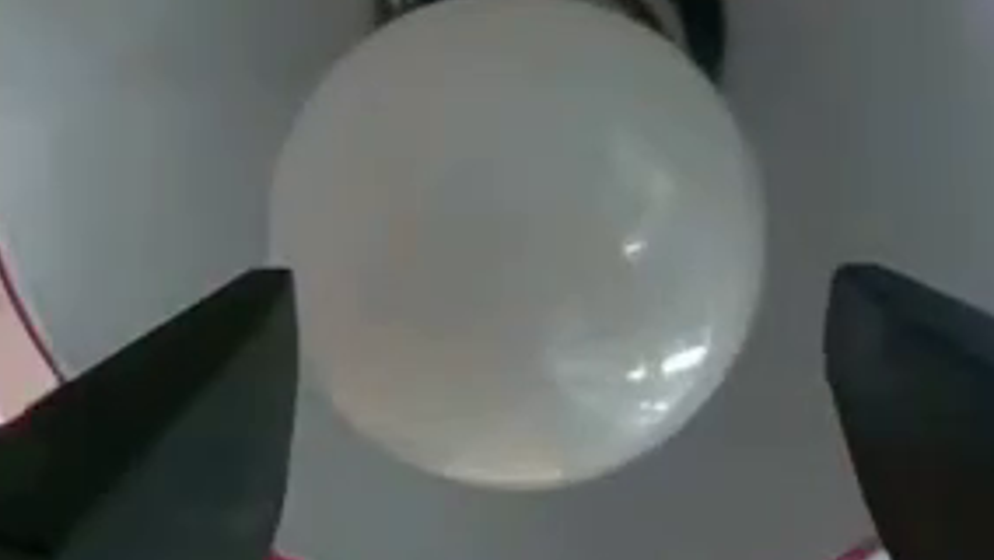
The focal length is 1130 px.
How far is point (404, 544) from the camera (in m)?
0.158
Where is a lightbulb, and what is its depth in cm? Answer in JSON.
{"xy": [519, 197], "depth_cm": 13.2}
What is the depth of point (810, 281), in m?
0.156
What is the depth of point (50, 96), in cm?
14.5
